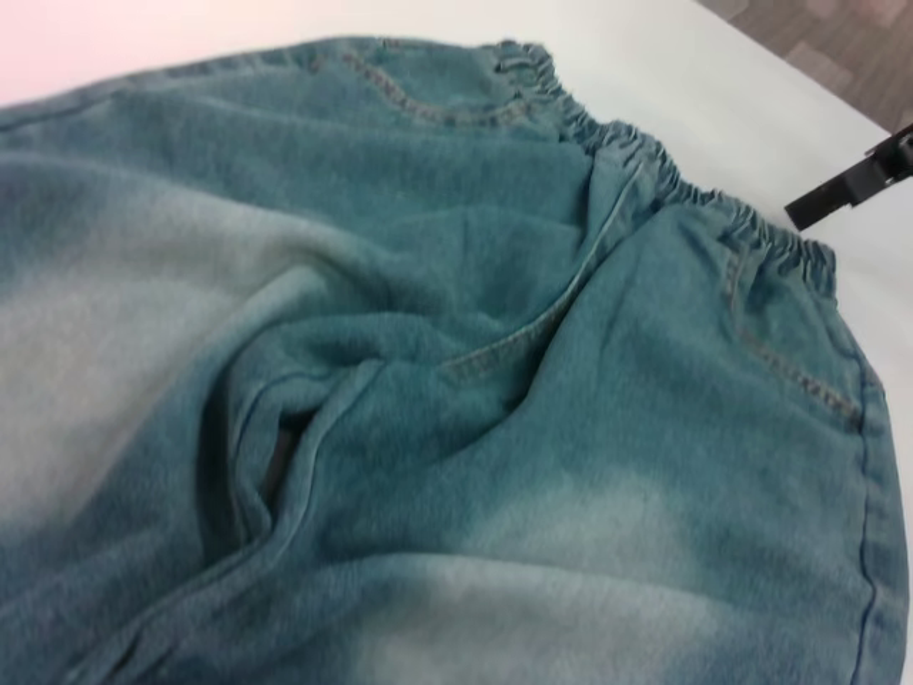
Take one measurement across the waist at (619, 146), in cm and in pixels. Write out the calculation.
True span ~ 21.7 cm
Edges: (495, 59), (832, 295)
Span in pixels = sqrt((832 - 495)**2 + (295 - 59)**2) = 411 px
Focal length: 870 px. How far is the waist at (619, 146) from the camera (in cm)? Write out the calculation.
Distance = focal length * true span / span in pixels = 870 * 21.7 / 411 = 45.9 cm
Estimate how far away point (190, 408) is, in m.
0.25
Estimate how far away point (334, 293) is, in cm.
32.2
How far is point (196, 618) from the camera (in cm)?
20.9
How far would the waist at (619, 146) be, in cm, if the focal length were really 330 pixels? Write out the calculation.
Distance = focal length * true span / span in pixels = 330 * 21.7 / 411 = 17.4 cm
